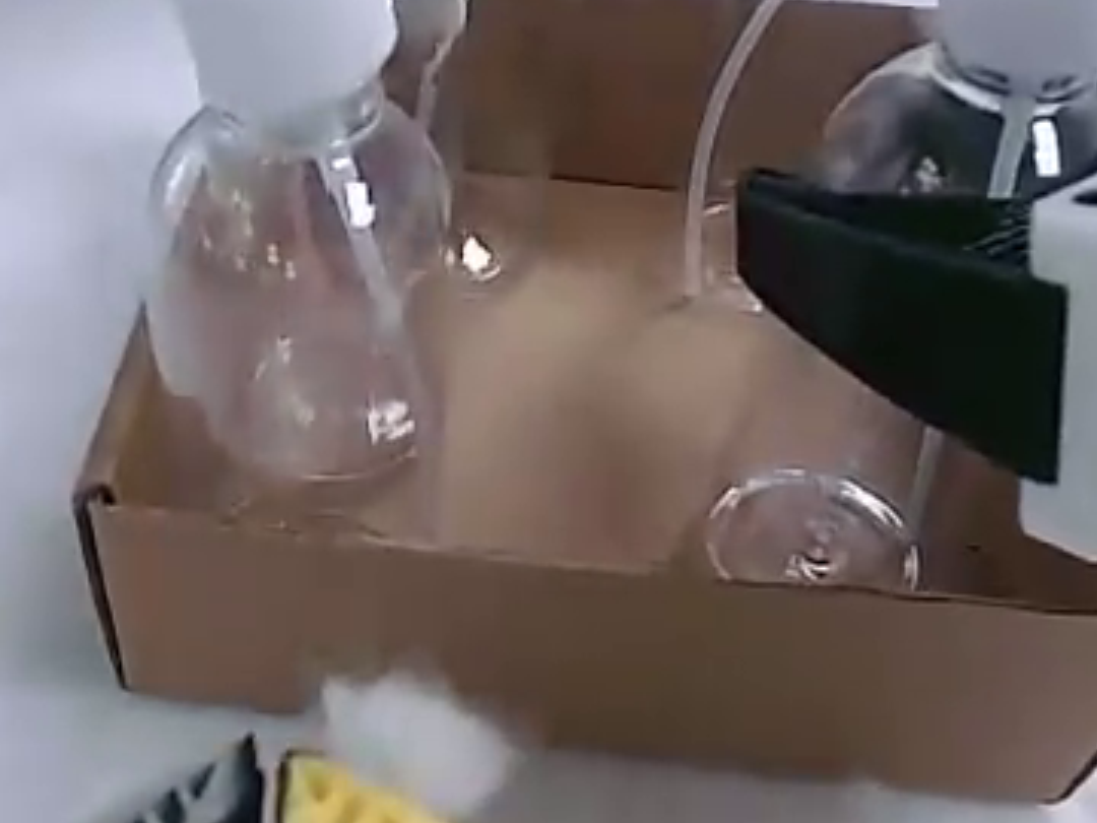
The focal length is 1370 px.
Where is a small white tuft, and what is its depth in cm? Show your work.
Location: (406, 733)
Edge pixels: (325, 688), (504, 781)
Span in pixels = √((504 − 325)² + (781 − 688)²) = 202 px
Real span ≈ 3.2 cm
Depth = focal length × real span / span in pixels = 1370 × 3.2 / 202 = 21.7 cm
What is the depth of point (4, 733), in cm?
22.6
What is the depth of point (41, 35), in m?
0.369
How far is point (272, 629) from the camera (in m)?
0.217
